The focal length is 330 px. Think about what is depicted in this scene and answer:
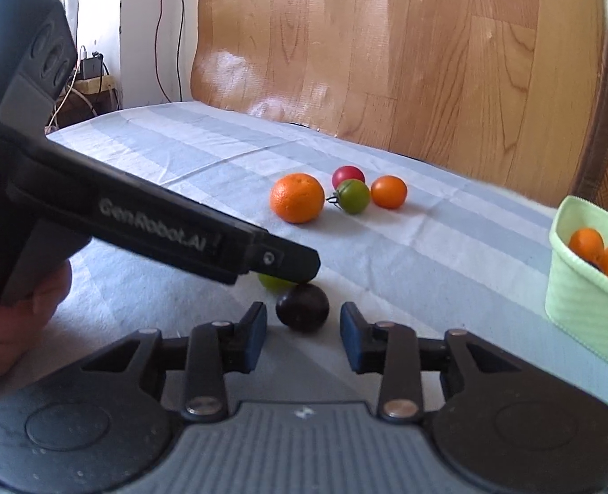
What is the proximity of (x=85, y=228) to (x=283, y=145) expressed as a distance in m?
0.354

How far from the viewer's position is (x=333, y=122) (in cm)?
50.1

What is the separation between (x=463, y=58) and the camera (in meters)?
0.345

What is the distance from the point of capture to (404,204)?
297mm

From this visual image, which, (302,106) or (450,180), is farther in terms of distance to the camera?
(302,106)

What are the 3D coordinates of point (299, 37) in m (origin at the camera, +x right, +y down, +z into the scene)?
(-0.007, -0.352, 0.482)

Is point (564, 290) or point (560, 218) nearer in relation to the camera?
point (564, 290)

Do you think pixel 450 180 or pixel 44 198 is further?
pixel 450 180

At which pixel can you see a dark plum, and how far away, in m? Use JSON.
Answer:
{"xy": [303, 307], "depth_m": 0.149}

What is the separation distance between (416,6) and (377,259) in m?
0.368

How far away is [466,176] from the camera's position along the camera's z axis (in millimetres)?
414

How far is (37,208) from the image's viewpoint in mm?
71

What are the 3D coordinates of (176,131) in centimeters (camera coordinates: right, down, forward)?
(-18.6, -16.5, 43.9)

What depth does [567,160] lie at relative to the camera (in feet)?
1.016

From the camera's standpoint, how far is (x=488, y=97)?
0.348m

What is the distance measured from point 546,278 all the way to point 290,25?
1.742 ft

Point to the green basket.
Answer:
[595,315]

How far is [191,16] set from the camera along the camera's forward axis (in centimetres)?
60.9

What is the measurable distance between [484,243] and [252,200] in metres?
0.199
